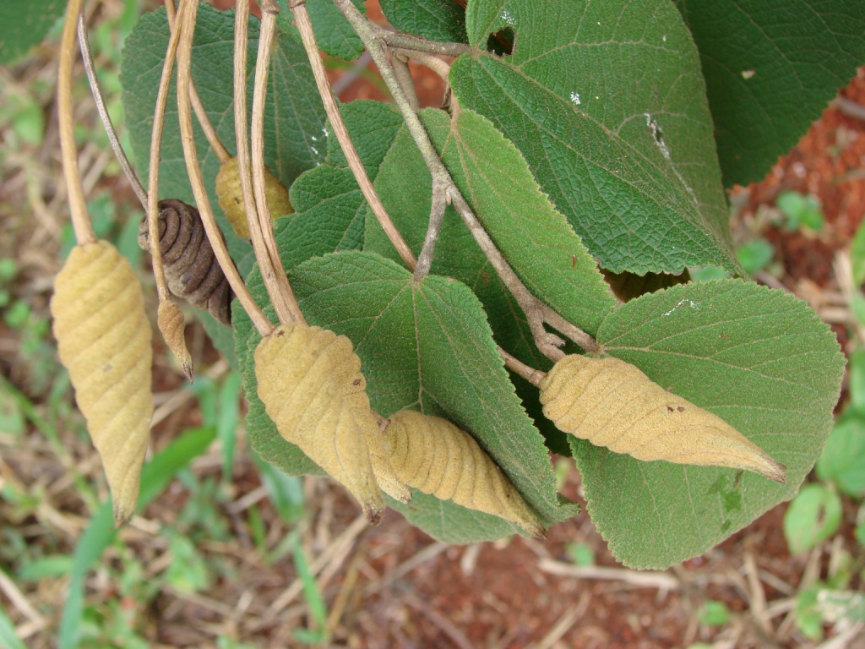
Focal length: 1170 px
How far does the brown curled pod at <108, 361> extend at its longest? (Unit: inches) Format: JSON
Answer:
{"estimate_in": 1.8}
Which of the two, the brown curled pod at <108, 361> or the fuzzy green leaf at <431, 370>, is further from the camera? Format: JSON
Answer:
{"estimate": "fuzzy green leaf"}
